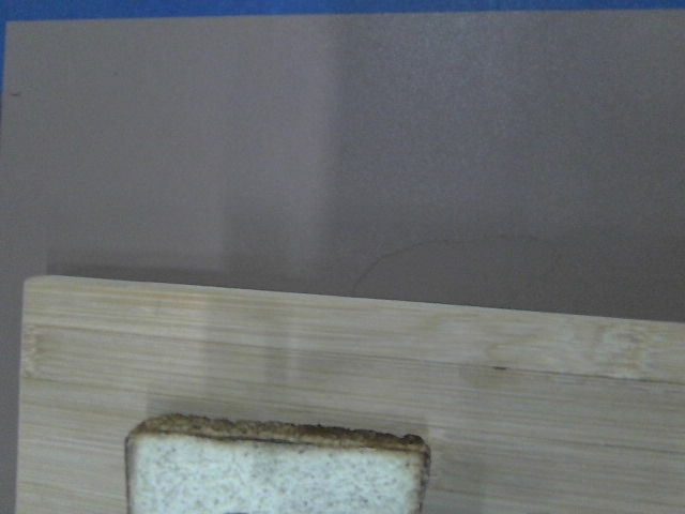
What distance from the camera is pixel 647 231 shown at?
18.1 centimetres

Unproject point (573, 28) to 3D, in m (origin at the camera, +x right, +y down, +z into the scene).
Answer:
(0.086, -0.085, 0.185)

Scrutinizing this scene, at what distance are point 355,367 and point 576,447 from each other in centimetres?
8.0

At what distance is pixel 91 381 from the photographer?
0.662 feet

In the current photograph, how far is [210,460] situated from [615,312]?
0.157 metres

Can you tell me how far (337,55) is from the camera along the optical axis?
201mm

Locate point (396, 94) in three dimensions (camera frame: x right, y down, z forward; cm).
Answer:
(2.1, -6.4, 19.7)

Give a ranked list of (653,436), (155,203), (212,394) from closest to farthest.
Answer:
(653,436)
(212,394)
(155,203)

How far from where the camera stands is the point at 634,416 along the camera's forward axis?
0.547 ft

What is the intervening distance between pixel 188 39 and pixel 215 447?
16.6cm

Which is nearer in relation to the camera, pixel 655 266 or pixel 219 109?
pixel 655 266

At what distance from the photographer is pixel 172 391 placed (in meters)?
0.195

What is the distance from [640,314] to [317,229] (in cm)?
12.6

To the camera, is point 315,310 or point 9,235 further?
point 9,235

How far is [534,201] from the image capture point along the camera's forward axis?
188 mm

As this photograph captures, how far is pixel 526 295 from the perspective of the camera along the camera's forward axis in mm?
188

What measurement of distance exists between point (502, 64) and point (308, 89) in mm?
77

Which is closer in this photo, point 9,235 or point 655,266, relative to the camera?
point 655,266

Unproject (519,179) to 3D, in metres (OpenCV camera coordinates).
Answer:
(0.067, -0.029, 0.189)

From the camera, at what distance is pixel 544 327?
17.2cm

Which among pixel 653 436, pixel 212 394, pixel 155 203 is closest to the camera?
pixel 653 436

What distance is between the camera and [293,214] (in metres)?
0.204

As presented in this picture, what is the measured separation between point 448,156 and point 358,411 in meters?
0.103
